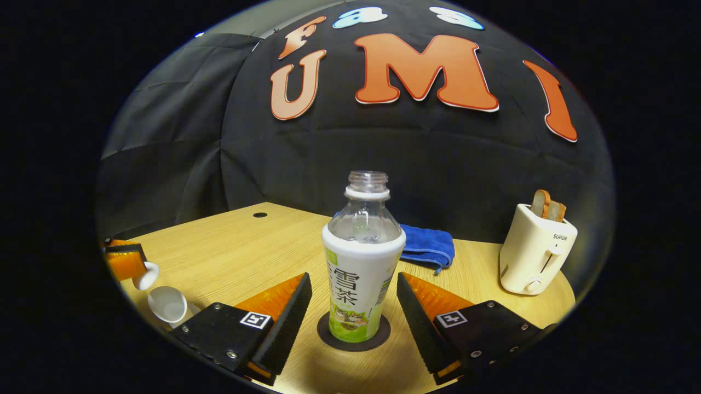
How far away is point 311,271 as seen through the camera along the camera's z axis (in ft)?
0.926

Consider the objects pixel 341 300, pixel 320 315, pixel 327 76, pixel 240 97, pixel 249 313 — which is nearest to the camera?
pixel 249 313

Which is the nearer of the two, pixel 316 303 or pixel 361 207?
pixel 361 207

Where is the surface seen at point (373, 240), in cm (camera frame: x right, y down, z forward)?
(1.1, 2.3, 8.9)

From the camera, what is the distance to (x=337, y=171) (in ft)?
1.491

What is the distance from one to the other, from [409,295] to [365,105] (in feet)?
1.352

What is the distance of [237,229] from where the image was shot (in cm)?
42.0

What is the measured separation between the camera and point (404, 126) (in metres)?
0.331

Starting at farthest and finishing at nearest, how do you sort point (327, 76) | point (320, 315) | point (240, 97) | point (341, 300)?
point (240, 97)
point (327, 76)
point (320, 315)
point (341, 300)

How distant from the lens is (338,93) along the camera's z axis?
366 millimetres

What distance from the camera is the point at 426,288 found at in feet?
0.350

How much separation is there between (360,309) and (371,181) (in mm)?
103

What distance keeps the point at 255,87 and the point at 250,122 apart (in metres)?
0.194

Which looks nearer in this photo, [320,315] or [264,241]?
[320,315]

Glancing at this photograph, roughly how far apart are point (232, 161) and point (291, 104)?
1.388 ft

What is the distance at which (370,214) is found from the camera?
0.097m

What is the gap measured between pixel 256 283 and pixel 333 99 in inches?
19.27

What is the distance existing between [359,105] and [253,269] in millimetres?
457

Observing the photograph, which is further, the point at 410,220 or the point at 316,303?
the point at 410,220

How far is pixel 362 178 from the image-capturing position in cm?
9.8

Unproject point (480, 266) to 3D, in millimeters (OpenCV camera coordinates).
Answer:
(258, 148, 261)

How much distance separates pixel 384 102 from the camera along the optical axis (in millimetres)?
326

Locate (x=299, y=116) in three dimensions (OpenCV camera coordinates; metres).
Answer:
(-0.156, -0.288, 0.449)
